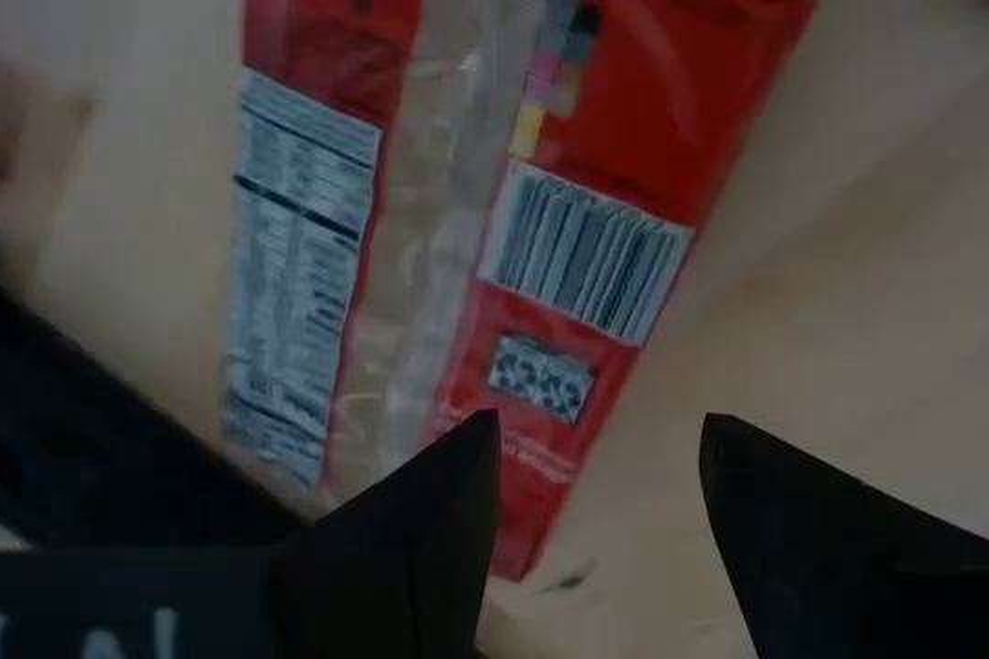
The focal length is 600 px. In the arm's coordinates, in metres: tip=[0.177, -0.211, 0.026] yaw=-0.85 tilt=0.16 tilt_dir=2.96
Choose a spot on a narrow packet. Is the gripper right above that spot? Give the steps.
Narrow packet: pixel (511, 238)
Spot straight below the gripper: (612, 392)
Offset right in the picture ~ -0.020 m
Offset up in the picture ~ 0.031 m
Picture right, in the arm's axes = (cos(yaw), sin(yaw)) = (cos(-0.85), sin(-0.85)) = (0.660, -0.751)
Picture up, in the arm's axes = (-sin(yaw), cos(yaw)) = (0.751, 0.660)
Move = offset right * picture right + offset up * picture up = -0.020 * (0.660, -0.751) + 0.031 * (0.751, 0.660) = (0.010, 0.035) m
Goal = tip + move = (0.177, -0.211) + (0.010, 0.035) = (0.187, -0.176) m
Length of the move = sqrt(0.010**2 + 0.035**2) = 0.036 m
Lined up (within 0.02 m)? 0.036 >= 0.02, so no
